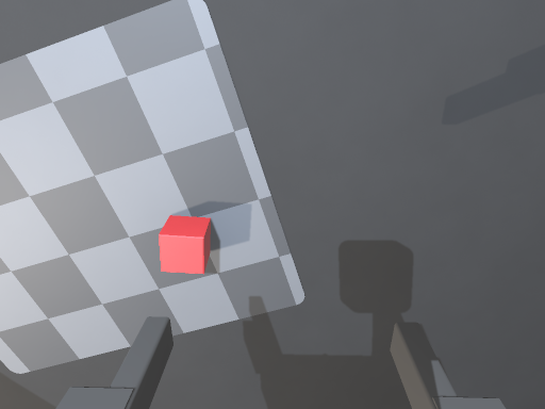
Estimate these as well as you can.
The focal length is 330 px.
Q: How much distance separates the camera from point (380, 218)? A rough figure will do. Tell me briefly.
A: 11 inches from the camera.
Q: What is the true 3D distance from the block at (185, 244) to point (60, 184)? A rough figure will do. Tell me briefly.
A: Best guess: 4 inches.
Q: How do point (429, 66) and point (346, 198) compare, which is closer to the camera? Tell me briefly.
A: That would be point (429, 66).
